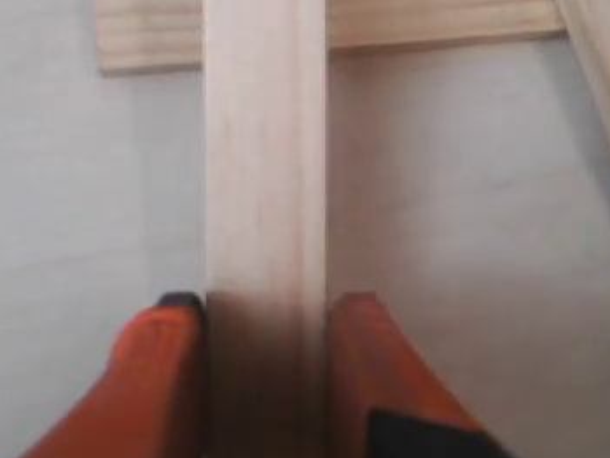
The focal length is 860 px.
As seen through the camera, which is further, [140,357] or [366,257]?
[366,257]

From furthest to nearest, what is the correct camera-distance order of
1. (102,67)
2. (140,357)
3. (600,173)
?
(600,173) → (102,67) → (140,357)

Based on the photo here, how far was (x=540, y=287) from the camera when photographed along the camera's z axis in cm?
15.7

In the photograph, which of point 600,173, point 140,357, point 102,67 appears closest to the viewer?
point 140,357

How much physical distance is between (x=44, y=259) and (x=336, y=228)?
0.049 m

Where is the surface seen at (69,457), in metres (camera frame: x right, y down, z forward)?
(-0.020, 0.019, 0.075)

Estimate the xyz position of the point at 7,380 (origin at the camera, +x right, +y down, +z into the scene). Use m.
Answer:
(-0.046, 0.023, 0.136)

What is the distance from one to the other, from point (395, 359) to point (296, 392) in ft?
0.044

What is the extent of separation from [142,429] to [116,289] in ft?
0.209

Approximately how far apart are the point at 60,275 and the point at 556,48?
0.328ft

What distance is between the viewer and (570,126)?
16.2 cm

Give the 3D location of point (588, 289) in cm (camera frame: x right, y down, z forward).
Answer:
(5.0, 1.0, 15.9)

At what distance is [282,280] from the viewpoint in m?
0.112

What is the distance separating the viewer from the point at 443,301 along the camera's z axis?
154 millimetres

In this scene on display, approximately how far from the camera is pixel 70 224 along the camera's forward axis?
0.464 feet

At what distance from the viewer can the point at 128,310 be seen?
0.142 m

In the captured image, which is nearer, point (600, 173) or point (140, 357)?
point (140, 357)

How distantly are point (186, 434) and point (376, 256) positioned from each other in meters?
0.074

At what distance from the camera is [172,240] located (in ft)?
0.476

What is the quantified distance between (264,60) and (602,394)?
88mm

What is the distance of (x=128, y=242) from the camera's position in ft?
0.470

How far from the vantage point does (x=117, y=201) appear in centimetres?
14.4

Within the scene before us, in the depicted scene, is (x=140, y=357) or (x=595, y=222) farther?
(x=595, y=222)
